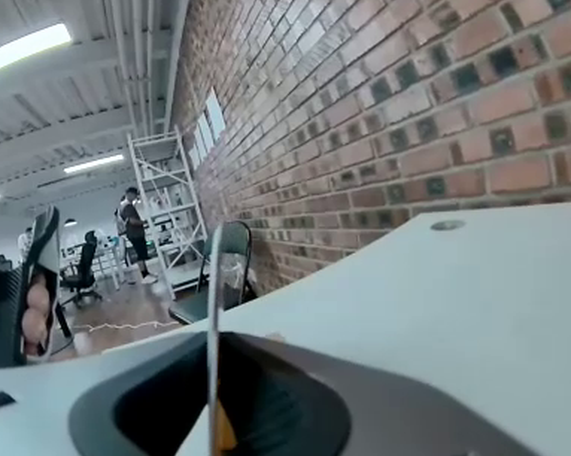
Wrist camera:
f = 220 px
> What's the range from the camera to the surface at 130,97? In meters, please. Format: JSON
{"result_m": 2.104}
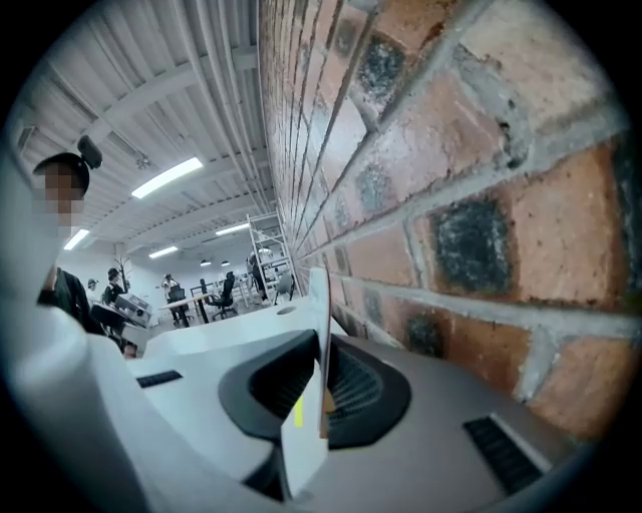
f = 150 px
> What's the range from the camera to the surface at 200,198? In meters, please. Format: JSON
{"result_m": 3.023}
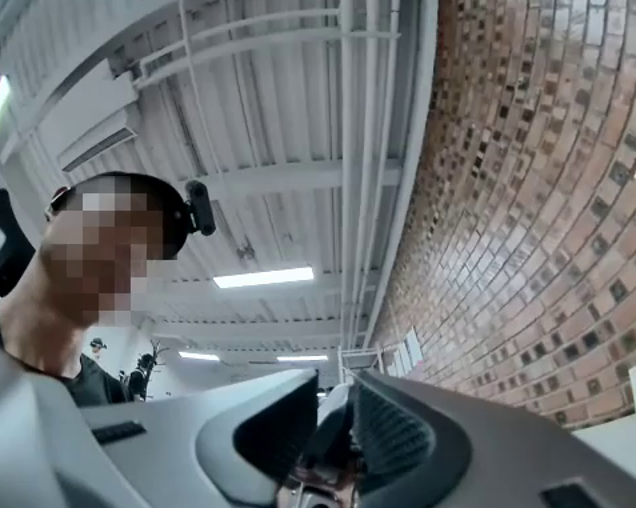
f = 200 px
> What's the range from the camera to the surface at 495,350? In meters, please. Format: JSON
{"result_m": 0.619}
